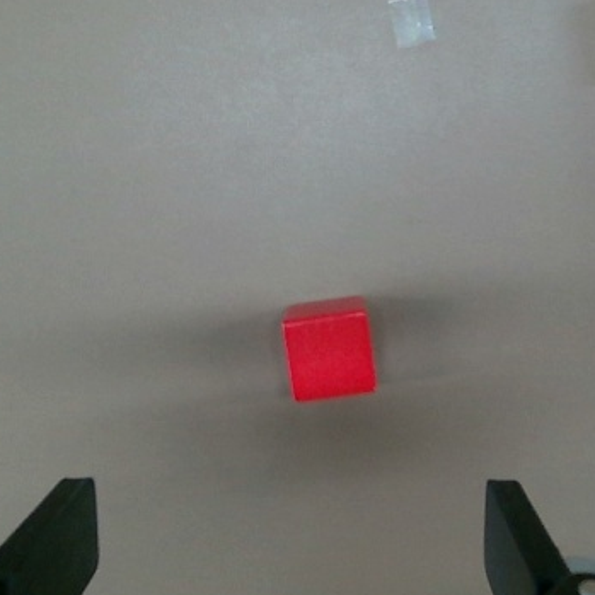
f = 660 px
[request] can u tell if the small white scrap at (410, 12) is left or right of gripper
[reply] Confirmed: right.
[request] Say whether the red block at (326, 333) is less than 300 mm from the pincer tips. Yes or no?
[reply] Yes
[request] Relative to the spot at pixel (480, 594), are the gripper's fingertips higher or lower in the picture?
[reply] In the picture, the gripper's fingertips appear higher than the spot at pixel (480, 594).
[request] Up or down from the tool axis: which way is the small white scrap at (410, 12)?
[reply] You'd move up.
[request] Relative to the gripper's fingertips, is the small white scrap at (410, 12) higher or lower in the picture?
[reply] The small white scrap at (410, 12) is higher in the picture.
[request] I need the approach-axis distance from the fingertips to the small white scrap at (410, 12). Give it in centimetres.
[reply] Roughly 25.6 cm.
